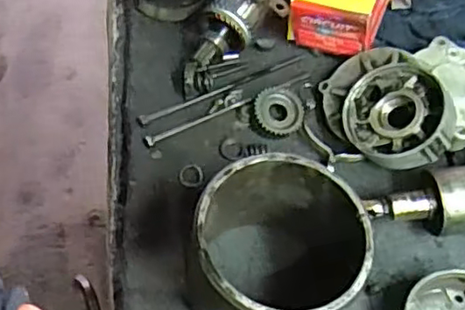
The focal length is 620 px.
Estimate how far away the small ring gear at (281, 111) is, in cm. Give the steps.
Endpoints: (251, 111), (305, 111)
Physical size: about 4.6 cm
Size in the image = 305 - 251 = 54 px
Depth = focal length * physical size / size in the image = 620 * 4.6 / 54 = 52.8 cm
